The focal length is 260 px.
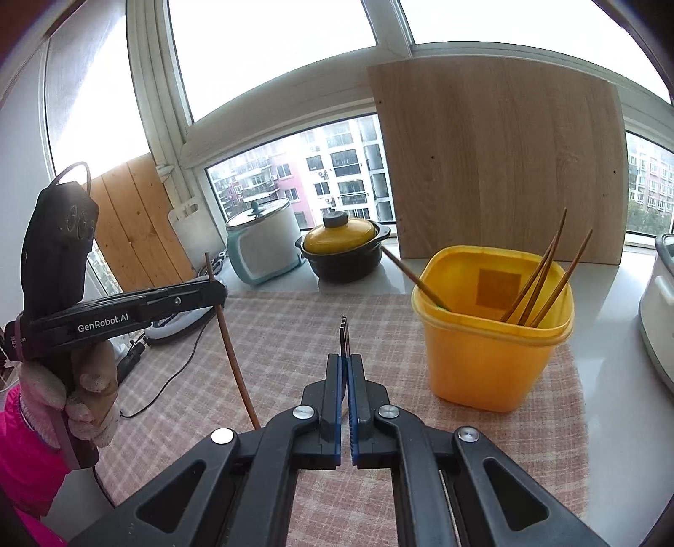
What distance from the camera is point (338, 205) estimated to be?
67.8 centimetres

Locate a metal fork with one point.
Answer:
(344, 335)

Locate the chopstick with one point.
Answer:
(231, 358)

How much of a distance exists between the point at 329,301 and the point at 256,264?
0.21 metres

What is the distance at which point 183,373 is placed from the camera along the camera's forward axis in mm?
401

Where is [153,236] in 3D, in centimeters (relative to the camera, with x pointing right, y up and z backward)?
(-53.8, 16.5, -59.8)

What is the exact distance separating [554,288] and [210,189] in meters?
0.92

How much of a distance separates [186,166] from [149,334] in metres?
0.54

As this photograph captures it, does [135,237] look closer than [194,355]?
No

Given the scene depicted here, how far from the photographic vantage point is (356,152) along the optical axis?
1.875ft

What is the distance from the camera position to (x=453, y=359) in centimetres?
20.5

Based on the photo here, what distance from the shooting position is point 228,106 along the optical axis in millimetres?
509

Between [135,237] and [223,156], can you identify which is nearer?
[135,237]

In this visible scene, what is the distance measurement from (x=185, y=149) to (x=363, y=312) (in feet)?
2.44

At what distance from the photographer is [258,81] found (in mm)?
472

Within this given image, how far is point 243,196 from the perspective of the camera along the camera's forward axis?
0.75 metres

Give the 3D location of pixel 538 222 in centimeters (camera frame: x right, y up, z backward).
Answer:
(38.9, 13.8, -38.4)

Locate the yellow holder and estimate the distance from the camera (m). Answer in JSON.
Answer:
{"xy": [493, 358], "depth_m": 0.175}

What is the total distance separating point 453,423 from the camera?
0.24 m

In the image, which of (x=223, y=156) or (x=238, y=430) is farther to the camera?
(x=223, y=156)
